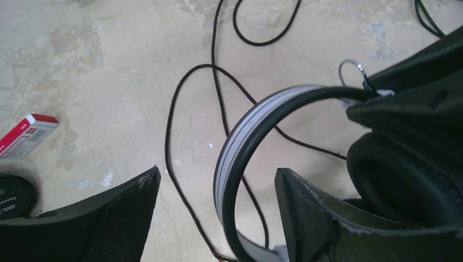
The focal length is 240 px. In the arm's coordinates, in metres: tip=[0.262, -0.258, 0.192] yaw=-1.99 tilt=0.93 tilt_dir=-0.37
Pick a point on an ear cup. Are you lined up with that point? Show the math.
Ear cup: at (410, 193)
Spot straight below the gripper: (222, 172)
Gap right in the picture ≈ 0.131 m
Gap up in the picture ≈ -0.015 m
Picture right, in the arm's axes = (cos(yaw), sin(yaw)) = (cos(-1.99), sin(-1.99)) = (-0.407, -0.913)
Picture up, in the arm's axes = (-sin(yaw), cos(yaw)) = (0.913, -0.407)
Move = gap right × picture right + gap up × picture up = 0.131 × (-0.407, -0.913) + (-0.015) × (0.913, -0.407) = (-0.067, -0.113) m
Target = tip + move = (0.262, -0.258) + (-0.067, -0.113) = (0.195, -0.371) m
Distance to move = √((-0.067)² + (-0.113)²) = 0.131 m
Lined up (within 0.02 m)? 0.131 ≥ 0.02, so no
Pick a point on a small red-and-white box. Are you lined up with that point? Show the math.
Small red-and-white box: at (33, 129)
Spot straight below the gripper: (222, 172)
Gap right in the picture ≈ -0.271 m
Gap up in the picture ≈ 0.043 m
Picture right, in the arm's axes = (cos(yaw), sin(yaw)) = (cos(-1.99), sin(-1.99)) = (-0.407, -0.913)
Picture up, in the arm's axes = (-sin(yaw), cos(yaw)) = (0.913, -0.407)
Move = gap right × picture right + gap up × picture up = -0.271 × (-0.407, -0.913) + 0.043 × (0.913, -0.407) = (0.150, 0.230) m
Target = tip + move = (0.262, -0.258) + (0.150, 0.230) = (0.412, -0.028) m
Distance to move = √(0.150² + 0.230²) = 0.275 m
Lined up (within 0.02 m)? 0.275 ≥ 0.02, so no
